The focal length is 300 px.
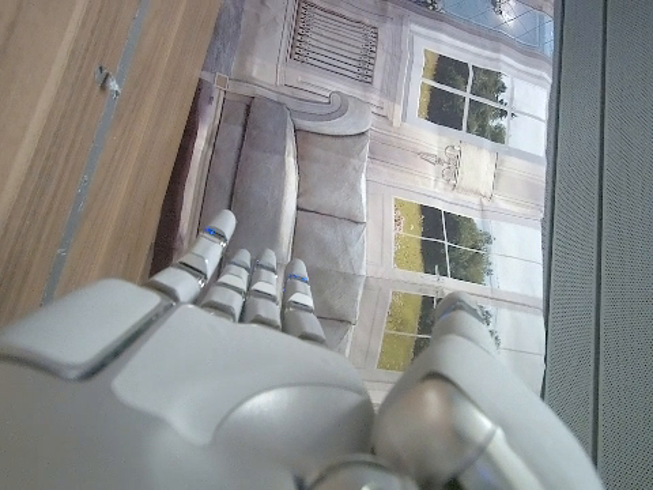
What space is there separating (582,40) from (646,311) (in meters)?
1.225

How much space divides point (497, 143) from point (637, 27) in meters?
1.231

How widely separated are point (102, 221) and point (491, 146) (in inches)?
31.67

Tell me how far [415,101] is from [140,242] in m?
0.629

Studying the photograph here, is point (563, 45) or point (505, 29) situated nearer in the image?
point (505, 29)

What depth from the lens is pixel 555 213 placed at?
56.73 inches

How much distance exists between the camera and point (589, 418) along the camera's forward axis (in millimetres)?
1140

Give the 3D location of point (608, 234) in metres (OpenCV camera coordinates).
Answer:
(1.104, -0.035, 1.252)

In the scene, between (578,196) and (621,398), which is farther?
(578,196)

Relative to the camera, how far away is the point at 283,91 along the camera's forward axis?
2.016ft

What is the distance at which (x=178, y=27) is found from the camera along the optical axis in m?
0.400

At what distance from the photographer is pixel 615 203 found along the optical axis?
126.0 cm

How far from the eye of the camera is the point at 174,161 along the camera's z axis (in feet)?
1.728

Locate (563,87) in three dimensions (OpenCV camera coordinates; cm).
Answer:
(117.0, -71.8, 158.2)

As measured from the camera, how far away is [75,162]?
0.795ft

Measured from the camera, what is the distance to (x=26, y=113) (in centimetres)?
18.1

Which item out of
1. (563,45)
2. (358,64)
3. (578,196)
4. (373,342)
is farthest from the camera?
(563,45)

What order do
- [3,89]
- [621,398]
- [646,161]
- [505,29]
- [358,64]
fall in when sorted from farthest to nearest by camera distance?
[646,161]
[621,398]
[505,29]
[358,64]
[3,89]

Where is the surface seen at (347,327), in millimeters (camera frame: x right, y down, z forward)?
(40, 149, 589)

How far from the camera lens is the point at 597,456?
43.07 inches

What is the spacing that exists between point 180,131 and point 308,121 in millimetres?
246

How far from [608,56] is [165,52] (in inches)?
73.91

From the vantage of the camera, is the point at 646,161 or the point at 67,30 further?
the point at 646,161
